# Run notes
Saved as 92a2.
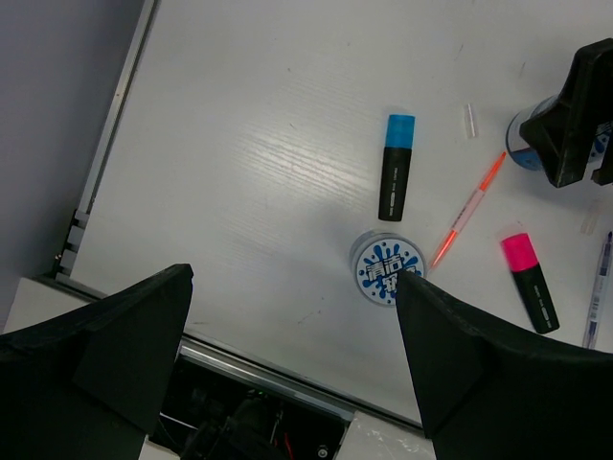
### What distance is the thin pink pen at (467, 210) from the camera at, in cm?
Around 38.5 centimetres

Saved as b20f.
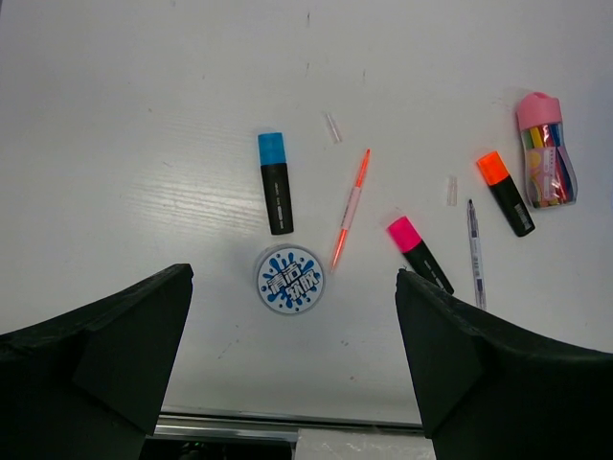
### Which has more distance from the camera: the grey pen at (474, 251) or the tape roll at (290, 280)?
The grey pen

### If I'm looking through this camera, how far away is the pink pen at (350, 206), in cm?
Around 41.2 centimetres

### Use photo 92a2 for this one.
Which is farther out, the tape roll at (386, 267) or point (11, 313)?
Point (11, 313)

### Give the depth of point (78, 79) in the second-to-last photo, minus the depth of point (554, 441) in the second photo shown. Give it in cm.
32.0 centimetres

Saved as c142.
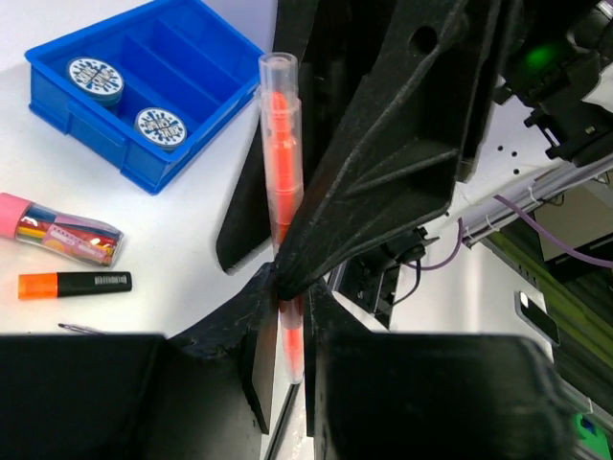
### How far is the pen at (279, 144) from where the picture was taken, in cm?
Around 10.7 centimetres

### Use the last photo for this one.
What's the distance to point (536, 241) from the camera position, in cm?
Around 338.5 centimetres

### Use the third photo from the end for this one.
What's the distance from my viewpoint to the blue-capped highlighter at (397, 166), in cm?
Around 37.2 centimetres

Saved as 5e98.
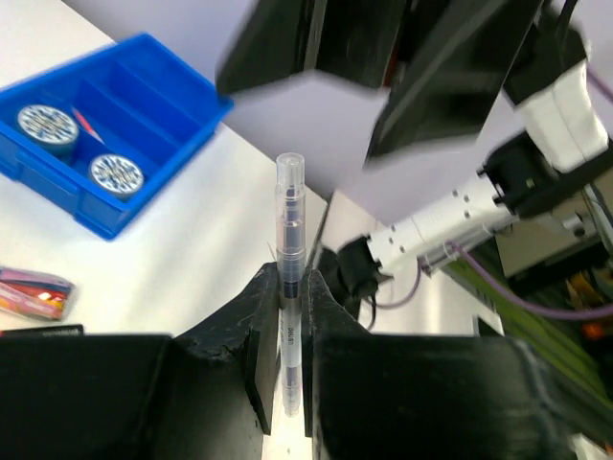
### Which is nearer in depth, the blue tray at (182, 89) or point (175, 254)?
Point (175, 254)

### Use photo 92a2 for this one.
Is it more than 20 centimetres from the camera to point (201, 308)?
Yes

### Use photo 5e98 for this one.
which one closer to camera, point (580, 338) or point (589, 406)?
Point (589, 406)

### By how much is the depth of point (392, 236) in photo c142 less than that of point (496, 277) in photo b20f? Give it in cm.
30.6 centimetres

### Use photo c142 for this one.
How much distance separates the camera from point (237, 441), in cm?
Around 7.4 centimetres

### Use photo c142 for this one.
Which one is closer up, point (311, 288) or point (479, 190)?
Point (311, 288)

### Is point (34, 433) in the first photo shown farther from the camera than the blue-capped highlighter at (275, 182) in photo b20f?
No

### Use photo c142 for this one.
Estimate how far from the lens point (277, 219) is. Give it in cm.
Around 12.0 centimetres

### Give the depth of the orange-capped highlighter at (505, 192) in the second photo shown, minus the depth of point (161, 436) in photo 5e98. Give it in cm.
39.9 centimetres

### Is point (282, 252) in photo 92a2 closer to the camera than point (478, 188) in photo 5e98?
Yes

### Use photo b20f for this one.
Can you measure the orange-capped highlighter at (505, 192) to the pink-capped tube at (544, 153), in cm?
Around 5.7 centimetres

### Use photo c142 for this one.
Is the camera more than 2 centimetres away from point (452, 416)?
Yes

